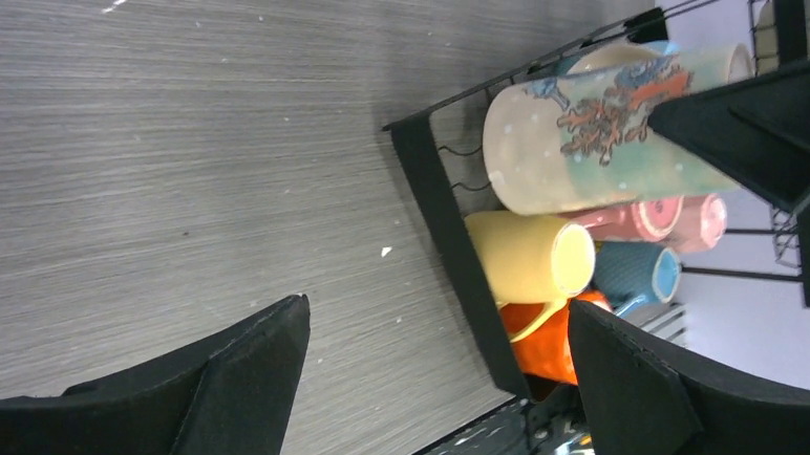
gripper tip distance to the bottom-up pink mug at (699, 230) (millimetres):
436
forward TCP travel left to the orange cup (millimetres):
107
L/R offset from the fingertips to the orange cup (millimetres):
87 right
